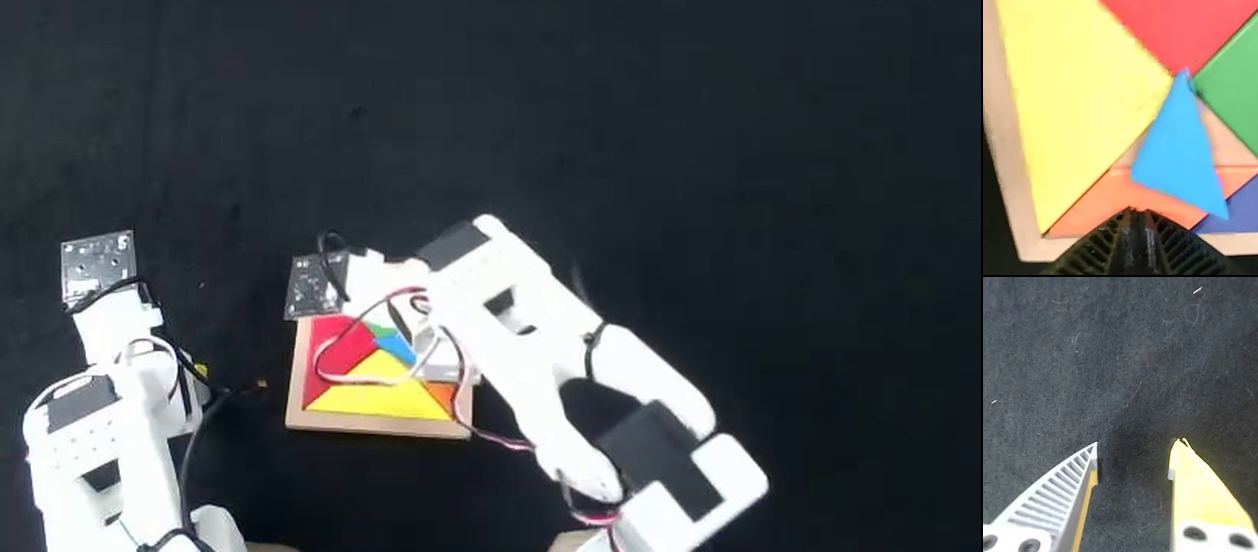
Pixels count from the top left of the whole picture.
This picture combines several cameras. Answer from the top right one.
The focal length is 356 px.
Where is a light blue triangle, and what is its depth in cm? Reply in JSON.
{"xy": [1176, 152], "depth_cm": 10.9}
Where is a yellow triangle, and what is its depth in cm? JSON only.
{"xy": [1078, 89], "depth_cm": 10.4}
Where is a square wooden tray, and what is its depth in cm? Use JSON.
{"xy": [991, 137], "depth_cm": 10.9}
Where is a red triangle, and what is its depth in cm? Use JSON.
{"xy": [1179, 19], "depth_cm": 9.6}
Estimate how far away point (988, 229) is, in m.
0.131
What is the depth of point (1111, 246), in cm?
10.6
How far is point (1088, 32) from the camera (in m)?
0.097
